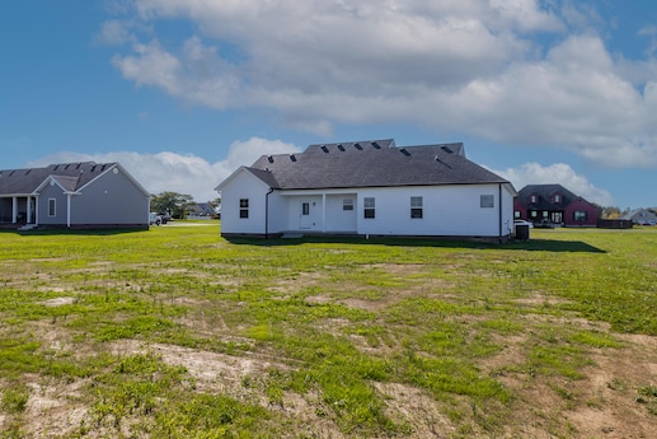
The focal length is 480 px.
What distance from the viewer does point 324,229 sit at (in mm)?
30311

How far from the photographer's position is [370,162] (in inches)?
1224

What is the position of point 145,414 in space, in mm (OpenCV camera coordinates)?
(-1624, 1724, 4259)

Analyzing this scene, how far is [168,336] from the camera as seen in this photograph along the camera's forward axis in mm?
6577

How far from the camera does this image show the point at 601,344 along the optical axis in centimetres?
666

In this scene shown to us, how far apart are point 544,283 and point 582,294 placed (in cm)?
168

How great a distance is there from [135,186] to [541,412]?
43.7m

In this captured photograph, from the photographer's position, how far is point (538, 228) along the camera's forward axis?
59.7m

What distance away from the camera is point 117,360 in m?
5.54

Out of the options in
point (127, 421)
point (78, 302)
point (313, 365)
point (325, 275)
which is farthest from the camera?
point (325, 275)

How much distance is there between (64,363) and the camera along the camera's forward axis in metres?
5.43

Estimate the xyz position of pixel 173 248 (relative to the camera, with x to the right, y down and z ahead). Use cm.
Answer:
(-696, 131, 2146)

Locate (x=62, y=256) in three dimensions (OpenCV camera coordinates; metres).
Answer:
(-9.99, 1.38, 17.91)

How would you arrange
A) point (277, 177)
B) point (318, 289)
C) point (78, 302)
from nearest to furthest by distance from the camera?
point (78, 302)
point (318, 289)
point (277, 177)

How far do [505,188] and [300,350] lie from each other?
23.1 metres

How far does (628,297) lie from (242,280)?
845 cm

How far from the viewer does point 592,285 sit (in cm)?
1137

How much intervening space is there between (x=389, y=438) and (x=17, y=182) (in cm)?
4893

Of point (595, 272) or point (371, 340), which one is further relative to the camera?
point (595, 272)

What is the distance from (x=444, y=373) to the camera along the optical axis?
17.4 feet

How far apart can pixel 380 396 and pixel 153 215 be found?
56890mm
